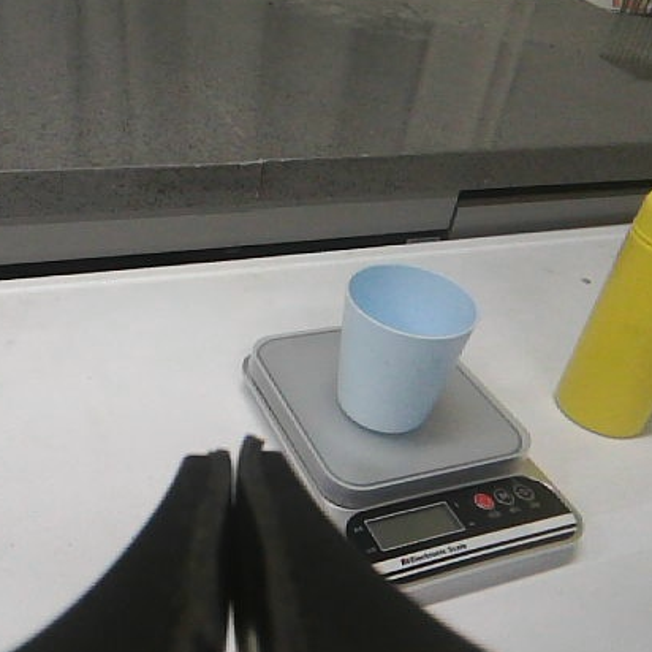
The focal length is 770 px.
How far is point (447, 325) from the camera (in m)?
0.455
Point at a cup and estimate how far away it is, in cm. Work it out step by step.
Position in the image: (409, 318)
Endpoints: (385, 432), (418, 268)
Apparent size = sqrt((418 - 385)^2 + (432 - 268)^2) = 167 px
Physical size ≈ 10.1 cm
Depth = focal length * physical size / apparent size = 770 * 10.1 / 167 = 46.6 cm
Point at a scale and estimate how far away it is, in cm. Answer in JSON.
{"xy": [447, 505], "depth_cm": 44.9}
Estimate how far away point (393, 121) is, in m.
0.745
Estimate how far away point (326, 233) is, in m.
0.722
